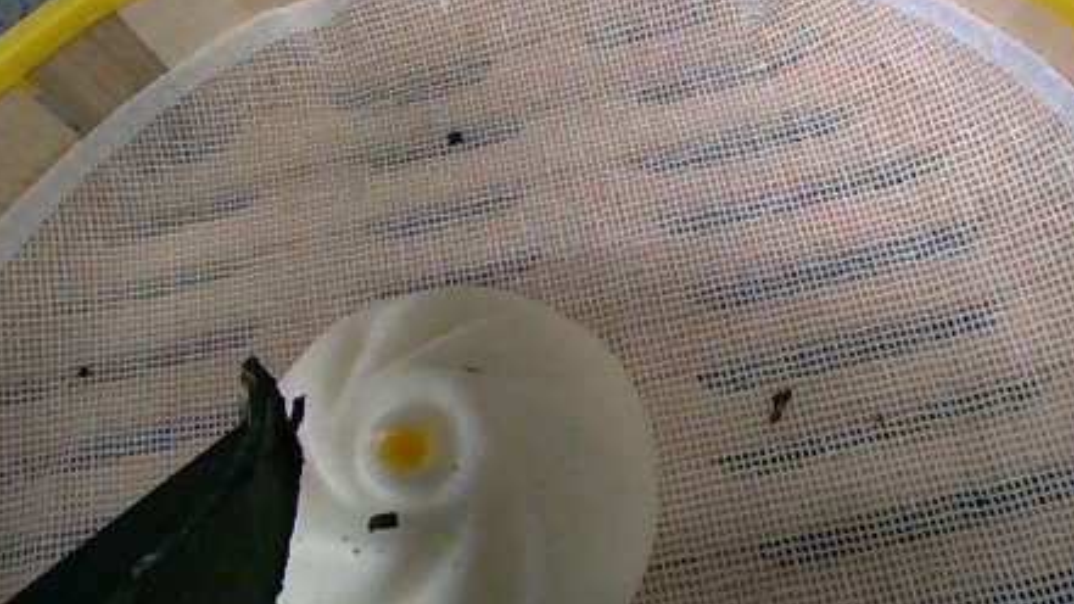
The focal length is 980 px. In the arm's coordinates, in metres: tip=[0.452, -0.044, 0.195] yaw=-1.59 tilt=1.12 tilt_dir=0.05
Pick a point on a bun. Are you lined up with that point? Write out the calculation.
Bun: pixel (463, 500)
Where the gripper would land, going straight down: (703, 559)
Error right in the picture ≈ -0.027 m
Error up in the picture ≈ -0.003 m
Picture right, in the arm's axes = (cos(yaw), sin(yaw)) = (cos(-1.59), sin(-1.59)) = (-0.019, -1.000)
Picture up, in the arm's axes = (-sin(yaw), cos(yaw)) = (1.000, -0.019)
Move = error right · picture right + error up · picture up = -0.027 · (-0.019, -1.000) + (-0.003) · (1.000, -0.019) = (-0.002, 0.027) m
Goal = tip + move = (0.452, -0.044) + (-0.002, 0.027) = (0.450, -0.017) m
Distance to move = √((-0.002)² + 0.027²) = 0.027 m
Lined up (within 0.02 m)? 0.027 ≥ 0.02, so no
